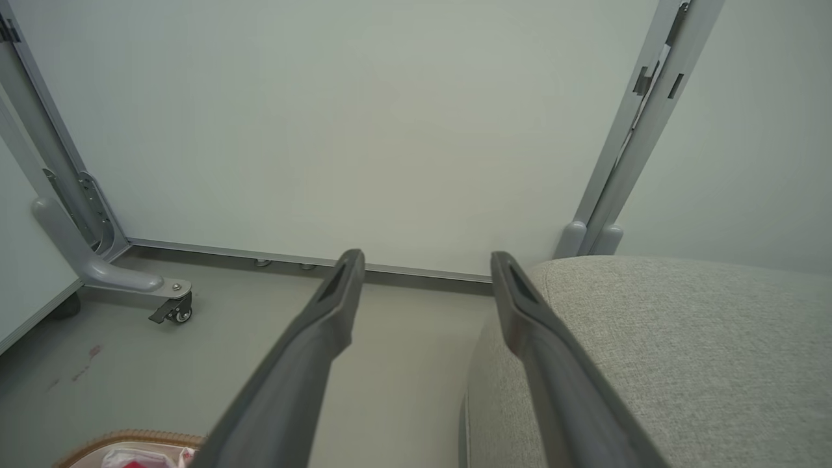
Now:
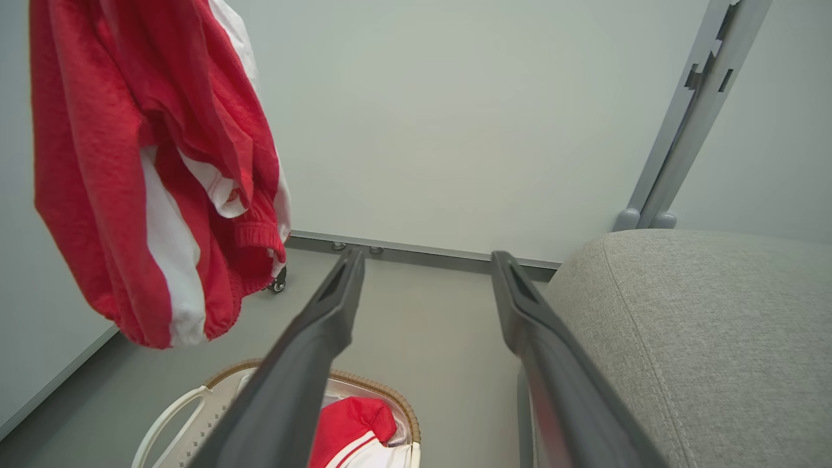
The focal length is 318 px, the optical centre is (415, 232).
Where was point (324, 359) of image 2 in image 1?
on the gripper
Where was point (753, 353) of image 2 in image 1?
[730, 448]
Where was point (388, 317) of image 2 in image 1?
hidden
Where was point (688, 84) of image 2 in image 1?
[636, 89]
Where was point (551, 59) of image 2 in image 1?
[491, 55]
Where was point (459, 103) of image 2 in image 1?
[389, 103]
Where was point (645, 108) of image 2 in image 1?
[592, 115]
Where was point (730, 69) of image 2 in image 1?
[681, 73]
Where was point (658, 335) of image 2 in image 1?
hidden
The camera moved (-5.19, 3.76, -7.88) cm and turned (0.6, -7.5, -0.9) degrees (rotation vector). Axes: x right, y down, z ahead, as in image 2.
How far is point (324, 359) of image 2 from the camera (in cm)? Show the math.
Same point in image 1: it moves with the camera, so can't triangulate
Depth ≈ 7.8 cm
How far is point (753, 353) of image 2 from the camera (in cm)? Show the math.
Same point in image 1: (730, 448)
Lens distortion: too large to triangulate
Depth ≈ 22.2 cm
